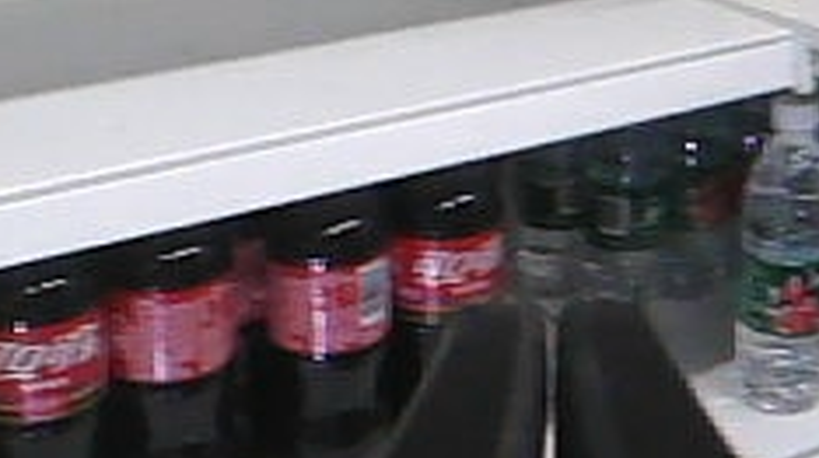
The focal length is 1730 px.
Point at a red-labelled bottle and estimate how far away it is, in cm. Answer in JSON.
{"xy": [176, 288], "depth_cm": 99.6}
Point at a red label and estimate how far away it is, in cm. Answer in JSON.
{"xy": [36, 375], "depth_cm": 96.0}
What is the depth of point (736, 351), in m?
1.214
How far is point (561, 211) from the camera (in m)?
1.330
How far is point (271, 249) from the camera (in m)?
1.040
